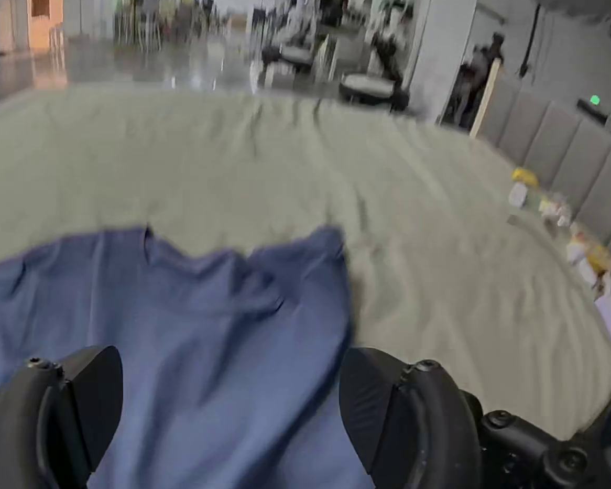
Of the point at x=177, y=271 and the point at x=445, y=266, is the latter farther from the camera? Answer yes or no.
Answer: Yes
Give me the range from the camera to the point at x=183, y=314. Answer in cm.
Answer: 26.1
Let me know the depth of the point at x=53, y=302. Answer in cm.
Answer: 22.0
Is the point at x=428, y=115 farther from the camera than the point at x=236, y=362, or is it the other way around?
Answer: point at x=428, y=115
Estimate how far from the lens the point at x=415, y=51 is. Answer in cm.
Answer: 307.3
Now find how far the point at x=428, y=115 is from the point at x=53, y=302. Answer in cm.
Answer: 345.5
